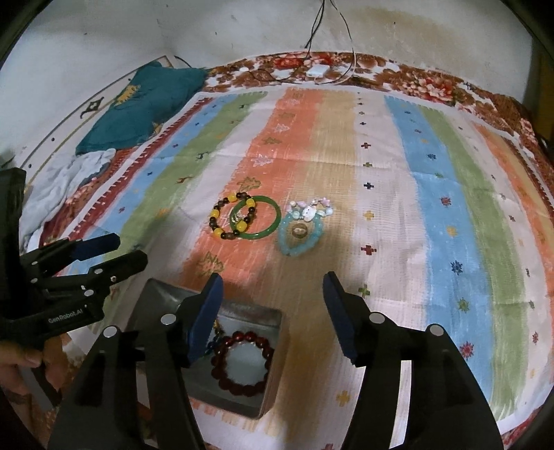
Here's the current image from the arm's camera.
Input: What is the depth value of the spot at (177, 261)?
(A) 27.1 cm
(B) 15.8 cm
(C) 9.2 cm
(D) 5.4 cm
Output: A
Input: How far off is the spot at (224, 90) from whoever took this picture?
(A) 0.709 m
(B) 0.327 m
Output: A
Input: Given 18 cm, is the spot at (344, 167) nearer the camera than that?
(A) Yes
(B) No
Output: B
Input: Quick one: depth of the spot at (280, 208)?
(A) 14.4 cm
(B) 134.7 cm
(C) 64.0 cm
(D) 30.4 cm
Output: D
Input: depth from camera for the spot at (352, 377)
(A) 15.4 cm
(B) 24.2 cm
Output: A
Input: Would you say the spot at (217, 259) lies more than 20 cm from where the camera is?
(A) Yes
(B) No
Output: A
